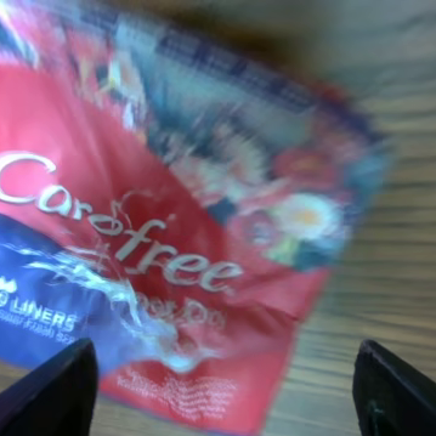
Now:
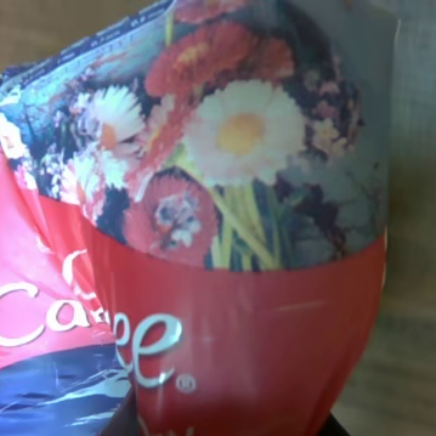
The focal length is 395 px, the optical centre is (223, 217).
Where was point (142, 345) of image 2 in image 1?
moved
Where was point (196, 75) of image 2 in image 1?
moved
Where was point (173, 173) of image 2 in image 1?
moved
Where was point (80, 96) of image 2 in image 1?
moved
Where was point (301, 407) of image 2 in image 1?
on the gripper
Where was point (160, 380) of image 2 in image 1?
moved
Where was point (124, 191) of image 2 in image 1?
moved
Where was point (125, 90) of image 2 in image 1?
moved
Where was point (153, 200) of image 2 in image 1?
moved
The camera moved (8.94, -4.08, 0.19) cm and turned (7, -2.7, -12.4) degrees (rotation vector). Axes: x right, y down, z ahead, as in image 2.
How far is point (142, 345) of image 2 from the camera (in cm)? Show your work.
Match in image 1: it moved, so can't triangulate
Depth ≈ 6.8 cm
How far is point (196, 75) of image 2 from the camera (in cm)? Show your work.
Match in image 1: it moved, so can't triangulate
Depth ≈ 6.9 cm
